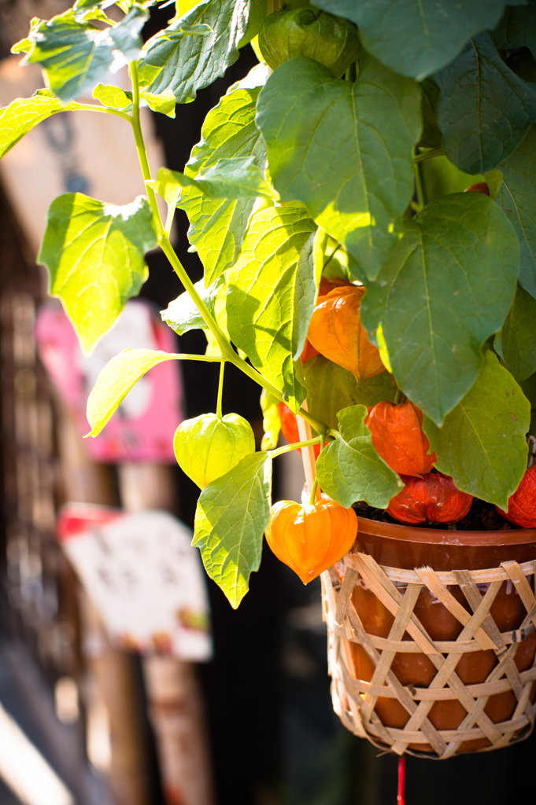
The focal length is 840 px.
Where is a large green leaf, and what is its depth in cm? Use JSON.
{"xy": [445, 297], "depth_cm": 39.0}
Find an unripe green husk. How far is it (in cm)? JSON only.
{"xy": [308, 38], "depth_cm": 40.8}
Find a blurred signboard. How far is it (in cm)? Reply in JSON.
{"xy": [138, 406], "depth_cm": 107.2}
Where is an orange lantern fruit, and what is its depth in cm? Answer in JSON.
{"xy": [344, 332], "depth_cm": 43.3}
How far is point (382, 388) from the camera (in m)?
0.484
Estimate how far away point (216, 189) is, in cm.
38.2
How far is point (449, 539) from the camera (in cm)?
45.1
